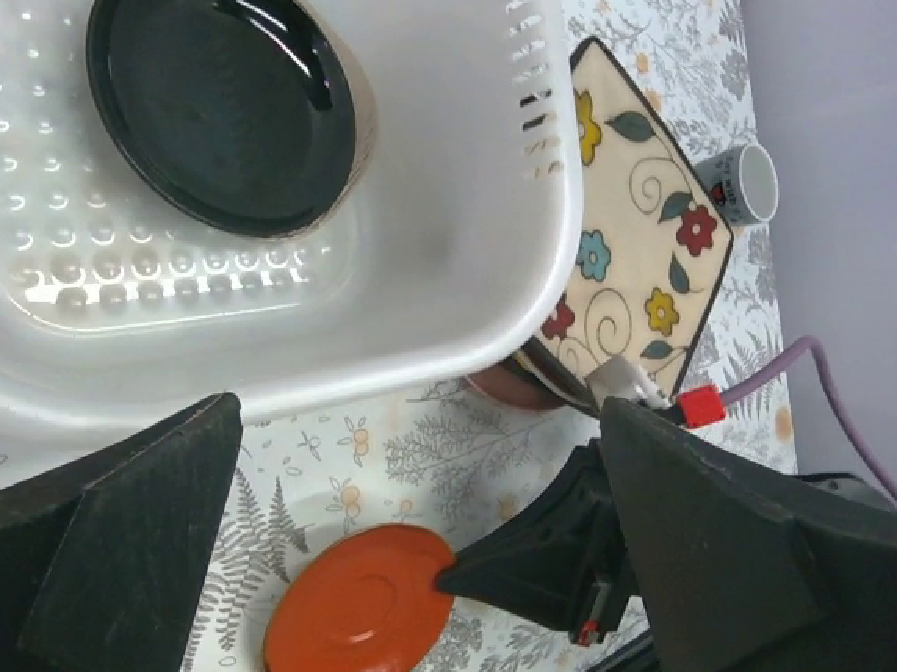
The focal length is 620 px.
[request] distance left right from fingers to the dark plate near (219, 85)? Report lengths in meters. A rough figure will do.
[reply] left 0.11 meters
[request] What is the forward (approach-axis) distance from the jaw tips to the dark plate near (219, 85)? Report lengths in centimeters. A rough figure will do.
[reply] 22 centimeters
